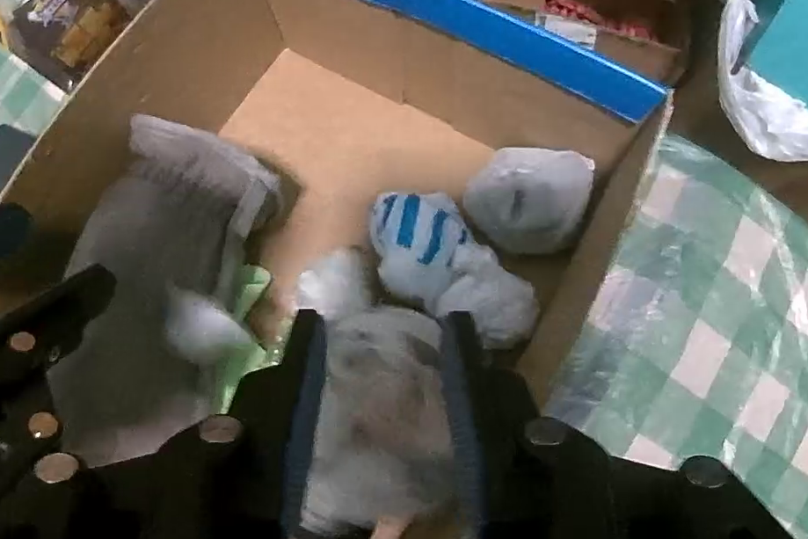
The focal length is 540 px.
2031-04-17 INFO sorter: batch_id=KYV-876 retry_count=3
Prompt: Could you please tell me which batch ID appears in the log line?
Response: The batch ID in the log line is KYV-876.

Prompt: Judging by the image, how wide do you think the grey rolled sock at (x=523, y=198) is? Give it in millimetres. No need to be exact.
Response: 63 mm wide.

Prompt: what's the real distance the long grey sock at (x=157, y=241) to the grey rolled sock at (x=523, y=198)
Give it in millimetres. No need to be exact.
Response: They're about 165 mm apart.

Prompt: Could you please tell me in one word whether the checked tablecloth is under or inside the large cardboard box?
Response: Under

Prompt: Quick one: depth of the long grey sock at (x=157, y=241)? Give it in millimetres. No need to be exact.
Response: That's 222 mm.

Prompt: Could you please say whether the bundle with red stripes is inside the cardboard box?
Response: There is a striped bundle inside the box, but its stripes are blue rather than red.

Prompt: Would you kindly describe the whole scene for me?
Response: A black gripper is reaching into an open cardboard box and has a soft greyish bundle between its jaws. The box also holds a long grey fabric item, several whitish bundles, one of them with blue stripes, and something light green. Around the box are a green and white checked tablecloth, a white plastic bag and some other items.

